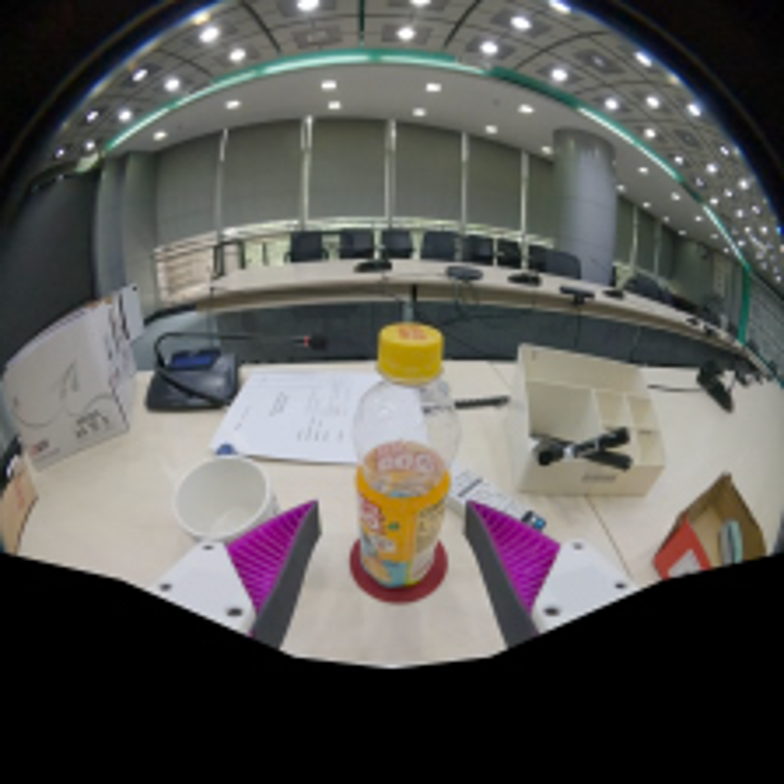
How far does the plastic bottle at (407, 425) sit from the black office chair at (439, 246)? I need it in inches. 195.2 in.
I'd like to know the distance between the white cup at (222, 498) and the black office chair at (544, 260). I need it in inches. 266.0 in.
